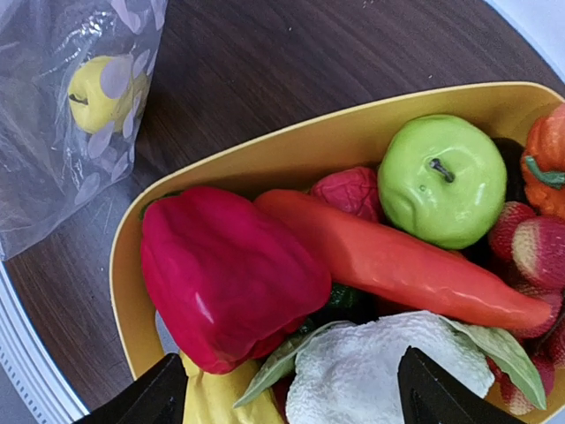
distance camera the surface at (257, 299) ~10.8 cm
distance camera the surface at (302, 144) ~15.0 cm
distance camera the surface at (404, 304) ~13.2 cm
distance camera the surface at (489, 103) ~14.2 cm
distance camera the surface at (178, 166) ~26.2 cm
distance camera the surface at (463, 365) ~10.7 cm
